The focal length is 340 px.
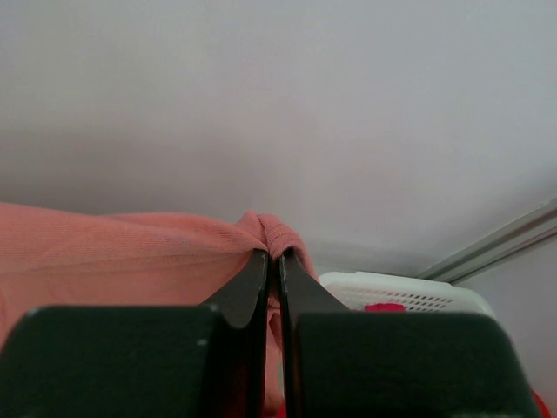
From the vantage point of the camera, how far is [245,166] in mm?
328

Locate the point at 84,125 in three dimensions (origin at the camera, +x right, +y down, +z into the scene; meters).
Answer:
(-0.165, -0.070, 0.286)

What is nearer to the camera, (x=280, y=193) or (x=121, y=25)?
(x=121, y=25)

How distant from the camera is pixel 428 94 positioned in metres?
0.254

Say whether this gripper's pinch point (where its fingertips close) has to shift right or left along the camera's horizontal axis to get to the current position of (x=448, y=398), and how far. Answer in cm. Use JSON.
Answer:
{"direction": "right", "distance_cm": 1.7}

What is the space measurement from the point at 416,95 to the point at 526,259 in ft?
0.973

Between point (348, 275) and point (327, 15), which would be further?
point (348, 275)

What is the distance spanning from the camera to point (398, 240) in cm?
45.4

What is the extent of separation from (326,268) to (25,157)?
404 millimetres

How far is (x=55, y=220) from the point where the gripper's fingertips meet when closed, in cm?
9.9

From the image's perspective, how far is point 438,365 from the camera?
1.20 inches

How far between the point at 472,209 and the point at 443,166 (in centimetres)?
9.7

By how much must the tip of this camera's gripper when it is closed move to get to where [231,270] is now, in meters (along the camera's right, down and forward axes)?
(-0.018, 0.009, 0.001)

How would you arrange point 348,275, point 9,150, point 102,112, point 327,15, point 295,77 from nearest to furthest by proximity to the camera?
1. point 327,15
2. point 295,77
3. point 102,112
4. point 9,150
5. point 348,275

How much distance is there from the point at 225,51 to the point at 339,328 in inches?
9.07

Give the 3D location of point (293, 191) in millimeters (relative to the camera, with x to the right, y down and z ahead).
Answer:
(15, -18, 361)

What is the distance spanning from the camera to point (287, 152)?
0.310m

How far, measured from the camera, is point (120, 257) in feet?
0.497

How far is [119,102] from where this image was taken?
264 millimetres

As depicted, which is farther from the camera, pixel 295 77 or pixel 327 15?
pixel 295 77

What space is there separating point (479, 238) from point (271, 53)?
37.5 centimetres

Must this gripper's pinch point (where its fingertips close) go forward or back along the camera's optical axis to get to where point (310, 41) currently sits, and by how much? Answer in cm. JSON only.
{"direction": "forward", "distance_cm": 7.1}

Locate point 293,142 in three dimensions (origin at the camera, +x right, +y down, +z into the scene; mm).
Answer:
(12, -58, 299)

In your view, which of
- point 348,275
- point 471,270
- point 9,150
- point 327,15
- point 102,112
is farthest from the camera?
point 471,270

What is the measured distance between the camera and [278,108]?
0.267 metres

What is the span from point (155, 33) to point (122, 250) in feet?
0.482

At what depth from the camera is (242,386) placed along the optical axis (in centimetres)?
5.5
